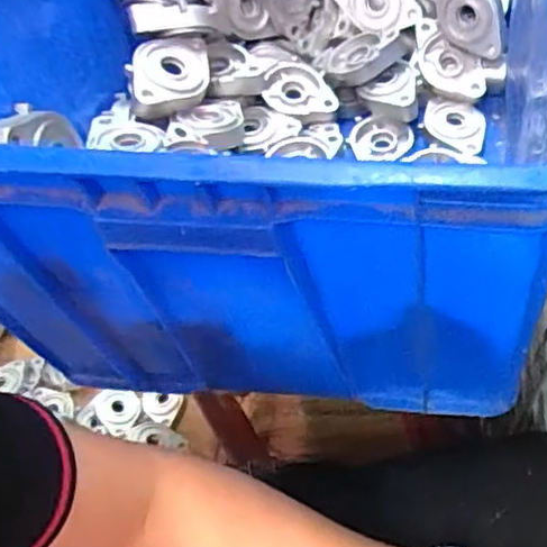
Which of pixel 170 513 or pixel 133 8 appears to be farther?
pixel 133 8

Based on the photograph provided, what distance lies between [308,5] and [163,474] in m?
0.526

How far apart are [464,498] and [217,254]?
266 millimetres

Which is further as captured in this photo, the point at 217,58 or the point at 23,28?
the point at 217,58

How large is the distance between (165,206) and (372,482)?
269 mm

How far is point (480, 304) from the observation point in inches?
14.98

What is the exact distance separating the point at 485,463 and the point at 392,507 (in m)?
0.082

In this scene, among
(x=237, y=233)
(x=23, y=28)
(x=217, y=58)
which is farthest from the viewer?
(x=217, y=58)

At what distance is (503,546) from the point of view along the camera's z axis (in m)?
0.441

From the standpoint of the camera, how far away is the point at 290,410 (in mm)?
1045

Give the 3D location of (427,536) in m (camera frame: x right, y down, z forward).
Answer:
(0.114, 0.193, 0.449)

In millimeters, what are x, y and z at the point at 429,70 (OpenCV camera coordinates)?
(177, -224, 700)

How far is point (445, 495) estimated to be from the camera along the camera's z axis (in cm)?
46.4

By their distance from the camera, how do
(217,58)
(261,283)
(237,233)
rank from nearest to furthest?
(237,233), (261,283), (217,58)

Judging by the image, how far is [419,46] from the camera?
70.2 centimetres

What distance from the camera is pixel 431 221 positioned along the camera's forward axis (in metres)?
0.316

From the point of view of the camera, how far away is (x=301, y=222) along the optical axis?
336 millimetres

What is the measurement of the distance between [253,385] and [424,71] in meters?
0.397

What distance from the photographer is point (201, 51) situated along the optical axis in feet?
2.145

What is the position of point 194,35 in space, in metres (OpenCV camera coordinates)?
(-0.065, -0.223, 0.643)

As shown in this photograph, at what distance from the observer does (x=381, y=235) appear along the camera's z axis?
0.329 m

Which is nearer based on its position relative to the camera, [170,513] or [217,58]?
[170,513]
